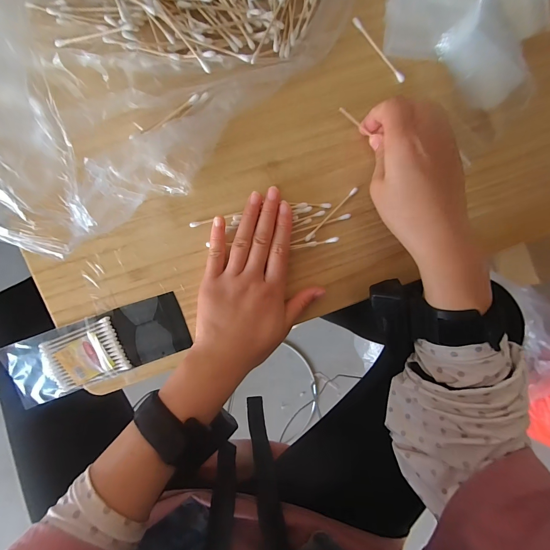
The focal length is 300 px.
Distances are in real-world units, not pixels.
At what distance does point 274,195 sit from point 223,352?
149 millimetres

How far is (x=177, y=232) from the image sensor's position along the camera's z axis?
0.947 feet

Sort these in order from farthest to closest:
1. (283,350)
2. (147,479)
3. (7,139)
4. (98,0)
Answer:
1. (283,350)
2. (98,0)
3. (147,479)
4. (7,139)

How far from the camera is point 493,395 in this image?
0.223m

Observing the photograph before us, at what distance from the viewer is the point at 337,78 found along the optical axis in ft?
0.910

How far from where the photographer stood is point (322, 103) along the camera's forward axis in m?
0.279

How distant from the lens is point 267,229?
0.275 meters

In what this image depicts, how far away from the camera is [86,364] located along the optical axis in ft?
0.966

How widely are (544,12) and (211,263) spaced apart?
0.374 metres

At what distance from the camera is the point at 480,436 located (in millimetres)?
236

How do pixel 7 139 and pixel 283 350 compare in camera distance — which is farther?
pixel 283 350

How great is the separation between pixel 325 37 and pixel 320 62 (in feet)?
0.074

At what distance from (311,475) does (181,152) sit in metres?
0.423

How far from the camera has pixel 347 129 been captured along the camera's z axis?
0.933ft

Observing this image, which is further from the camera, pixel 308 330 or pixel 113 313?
pixel 308 330

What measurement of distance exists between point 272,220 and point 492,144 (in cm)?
22.6

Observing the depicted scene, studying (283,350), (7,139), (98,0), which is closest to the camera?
(7,139)

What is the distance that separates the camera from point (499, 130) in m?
0.283

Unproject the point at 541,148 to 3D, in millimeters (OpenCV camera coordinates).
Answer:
(263, -125, 295)

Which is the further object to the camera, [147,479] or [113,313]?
[113,313]

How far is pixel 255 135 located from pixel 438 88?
0.179 meters

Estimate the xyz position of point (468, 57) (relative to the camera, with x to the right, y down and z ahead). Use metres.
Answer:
(0.167, -0.188, 0.257)

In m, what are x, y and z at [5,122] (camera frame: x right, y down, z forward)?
(-0.176, -0.100, 0.195)
